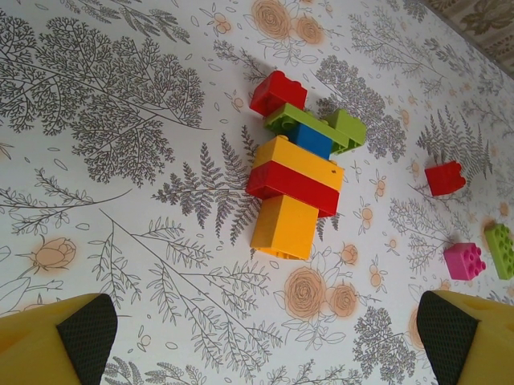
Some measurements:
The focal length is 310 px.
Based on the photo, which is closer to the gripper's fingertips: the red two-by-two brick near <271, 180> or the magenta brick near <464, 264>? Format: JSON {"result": "red two-by-two brick"}
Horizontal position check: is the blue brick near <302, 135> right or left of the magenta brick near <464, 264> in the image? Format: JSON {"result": "left"}
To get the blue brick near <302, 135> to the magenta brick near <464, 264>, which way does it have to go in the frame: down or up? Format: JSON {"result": "down"}
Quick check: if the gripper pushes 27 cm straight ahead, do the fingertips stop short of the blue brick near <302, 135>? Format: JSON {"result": false}
